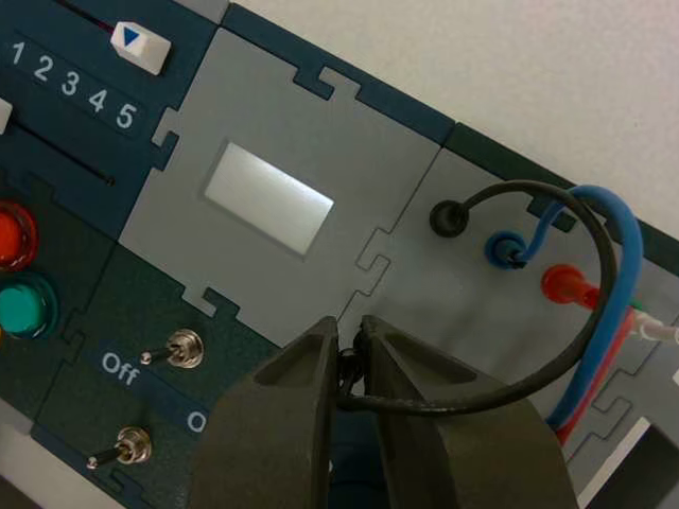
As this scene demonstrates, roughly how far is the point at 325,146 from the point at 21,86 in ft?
0.457

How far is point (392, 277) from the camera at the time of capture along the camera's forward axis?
0.568 feet

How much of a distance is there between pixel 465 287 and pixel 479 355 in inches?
1.03

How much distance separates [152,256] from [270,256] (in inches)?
2.07

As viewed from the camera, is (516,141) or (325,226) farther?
(516,141)

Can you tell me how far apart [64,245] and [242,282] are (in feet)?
0.280

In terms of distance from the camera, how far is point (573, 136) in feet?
0.783

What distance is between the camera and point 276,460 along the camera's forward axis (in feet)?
0.226

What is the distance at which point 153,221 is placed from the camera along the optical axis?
18.8 centimetres

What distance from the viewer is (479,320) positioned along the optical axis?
0.555 ft

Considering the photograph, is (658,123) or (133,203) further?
(658,123)

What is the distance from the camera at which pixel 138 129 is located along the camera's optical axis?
0.606 ft

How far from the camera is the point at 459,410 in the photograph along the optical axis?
7.8cm

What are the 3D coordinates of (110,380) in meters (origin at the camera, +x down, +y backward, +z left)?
(0.057, -0.198, 0.103)

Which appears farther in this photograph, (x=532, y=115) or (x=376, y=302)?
(x=532, y=115)

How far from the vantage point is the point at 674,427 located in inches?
6.38

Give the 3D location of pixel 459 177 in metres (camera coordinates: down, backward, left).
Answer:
(-0.028, -0.166, -0.044)

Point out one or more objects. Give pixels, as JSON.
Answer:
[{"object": "black wire", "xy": [526, 187]}]
